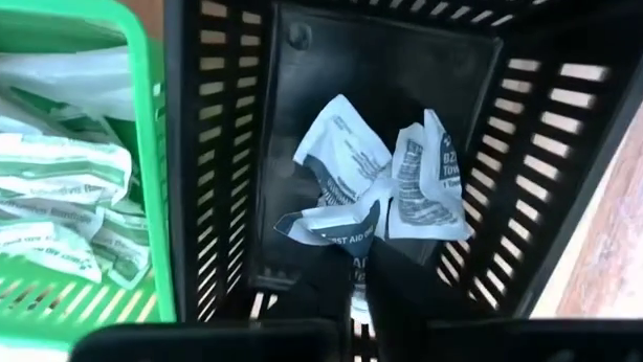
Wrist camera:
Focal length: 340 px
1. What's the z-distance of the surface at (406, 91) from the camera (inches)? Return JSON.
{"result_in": 4.9}
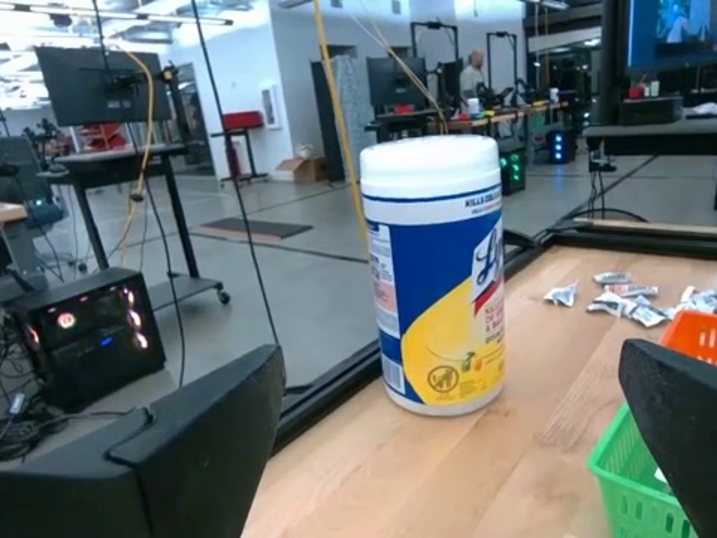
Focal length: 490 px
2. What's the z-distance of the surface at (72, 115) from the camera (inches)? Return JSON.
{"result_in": 87.0}
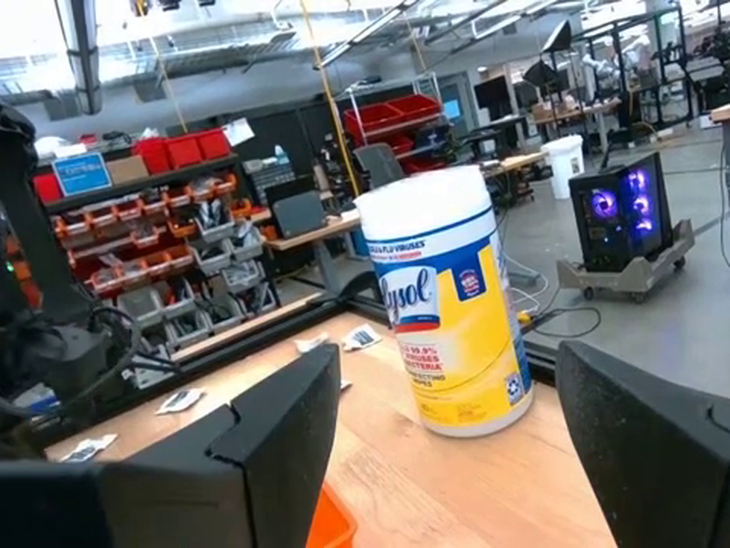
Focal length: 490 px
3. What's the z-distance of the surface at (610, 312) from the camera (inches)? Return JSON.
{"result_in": 90.0}
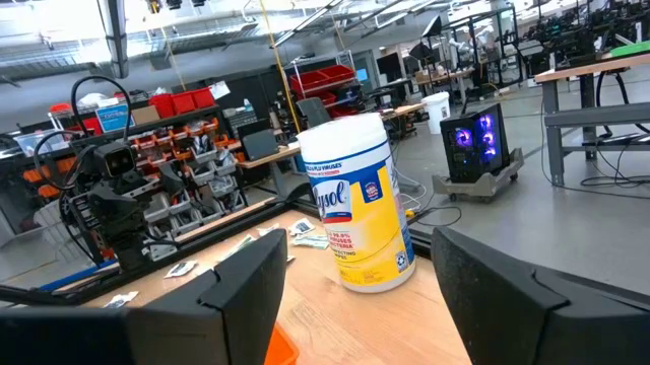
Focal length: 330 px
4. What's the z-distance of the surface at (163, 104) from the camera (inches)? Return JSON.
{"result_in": 90.8}
